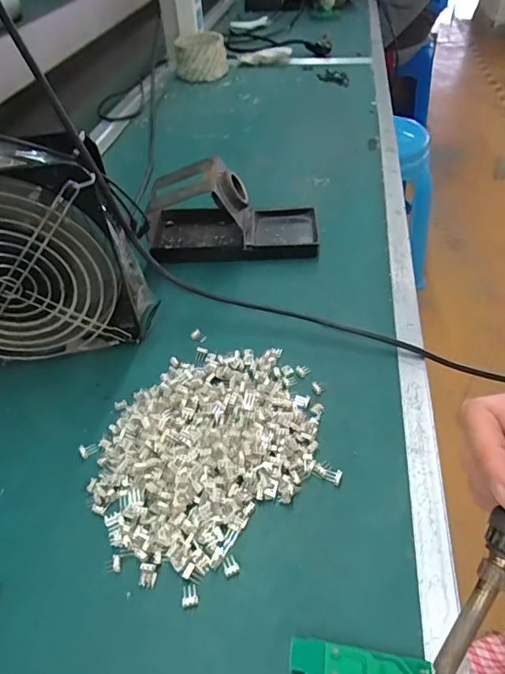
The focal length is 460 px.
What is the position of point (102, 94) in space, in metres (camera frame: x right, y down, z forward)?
(-0.289, -0.466, 0.887)

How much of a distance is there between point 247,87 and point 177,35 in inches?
8.46

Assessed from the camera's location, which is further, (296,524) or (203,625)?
(296,524)

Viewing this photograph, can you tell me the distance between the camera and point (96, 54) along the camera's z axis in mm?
844

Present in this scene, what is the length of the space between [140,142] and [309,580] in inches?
23.97

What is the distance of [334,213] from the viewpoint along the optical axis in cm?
49.7

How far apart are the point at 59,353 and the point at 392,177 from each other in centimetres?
40.8

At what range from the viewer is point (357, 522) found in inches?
10.21

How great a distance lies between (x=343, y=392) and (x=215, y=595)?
0.151m

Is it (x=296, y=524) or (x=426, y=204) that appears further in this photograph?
(x=426, y=204)

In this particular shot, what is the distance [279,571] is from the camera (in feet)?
0.792

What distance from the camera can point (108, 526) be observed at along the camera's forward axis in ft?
0.857

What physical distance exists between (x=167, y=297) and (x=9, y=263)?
126 mm

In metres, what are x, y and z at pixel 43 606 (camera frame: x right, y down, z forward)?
(-0.107, 0.138, 0.237)

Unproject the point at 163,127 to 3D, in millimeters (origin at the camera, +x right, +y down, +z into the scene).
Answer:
(-132, -311, 687)

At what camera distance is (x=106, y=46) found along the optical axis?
836mm

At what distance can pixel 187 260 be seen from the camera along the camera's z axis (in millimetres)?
437

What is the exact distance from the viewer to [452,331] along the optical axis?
5.292 feet

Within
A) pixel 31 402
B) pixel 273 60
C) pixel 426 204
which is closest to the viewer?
pixel 31 402

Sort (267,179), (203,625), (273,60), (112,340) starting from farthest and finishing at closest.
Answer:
(273,60) > (267,179) > (112,340) > (203,625)

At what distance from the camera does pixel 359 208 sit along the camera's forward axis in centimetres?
50.0

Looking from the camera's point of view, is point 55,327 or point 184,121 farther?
point 184,121

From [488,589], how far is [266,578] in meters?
0.105
